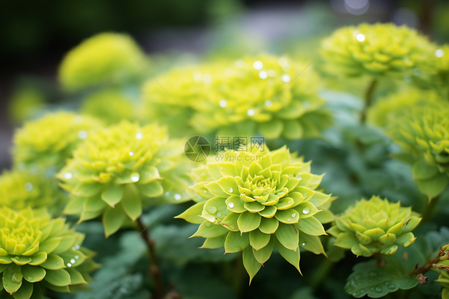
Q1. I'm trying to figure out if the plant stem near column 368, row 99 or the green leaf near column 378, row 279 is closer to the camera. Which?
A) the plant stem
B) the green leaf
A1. B

